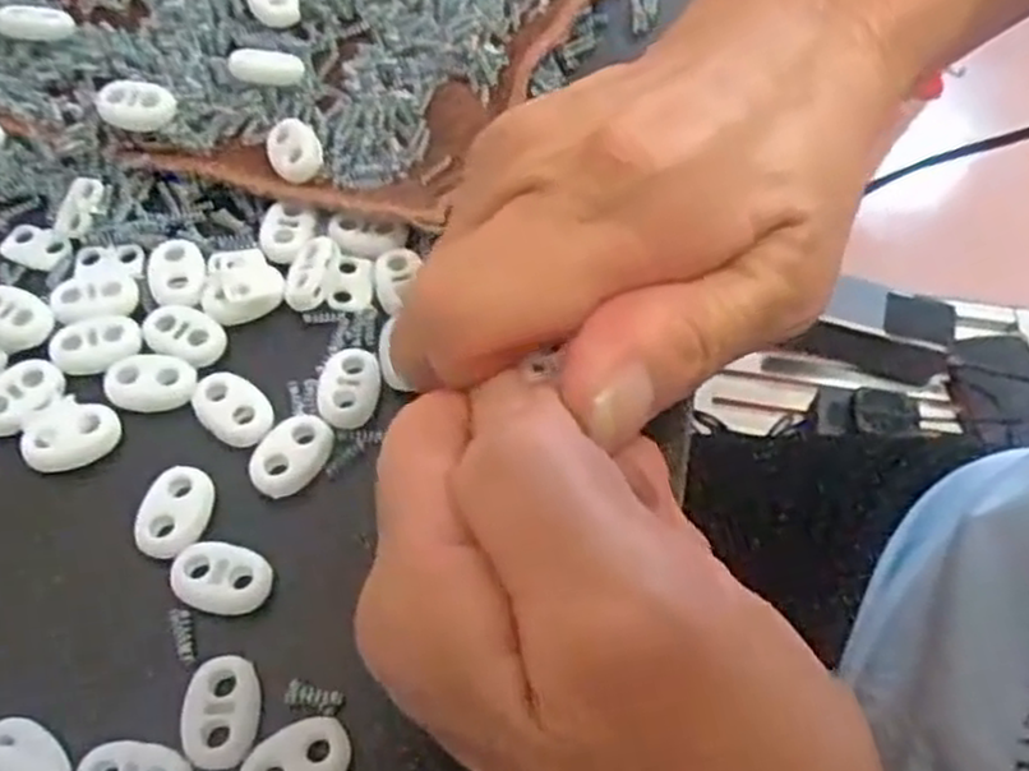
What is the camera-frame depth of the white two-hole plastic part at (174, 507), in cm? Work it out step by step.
Edges: (172, 467), (171, 559)
True size across the line of sight ≈ 2.2 cm
Apparent size = √((172 − 171)² + (559 − 467)²) = 92 px
Focal length ≈ 930 px
Depth = focal length × true size ÷ apparent size = 930 × 2.2 ÷ 92 = 22.2 cm
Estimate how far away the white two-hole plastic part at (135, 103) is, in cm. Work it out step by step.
Edges: (94, 100), (177, 110)
True size across the line of sight ≈ 2.5 cm
Apparent size = √((177 − 94)² + (110 − 100)²) = 84 px
Depth = focal length × true size ÷ apparent size = 930 × 2.5 ÷ 84 = 27.7 cm
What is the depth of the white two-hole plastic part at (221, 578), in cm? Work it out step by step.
Edges: (169, 578), (273, 578)
True size across the line of sight ≈ 2.4 cm
Apparent size = 273 − 169 = 104 px
Depth = focal length × true size ÷ apparent size = 930 × 2.4 ÷ 104 = 21.5 cm
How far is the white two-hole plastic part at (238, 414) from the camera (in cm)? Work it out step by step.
Edges: (198, 382), (265, 436)
True size across the line of sight ≈ 2.2 cm
Apparent size = √((265 − 198)² + (436 − 382)²) = 86 px
Depth = focal length × true size ÷ apparent size = 930 × 2.2 ÷ 86 = 23.8 cm
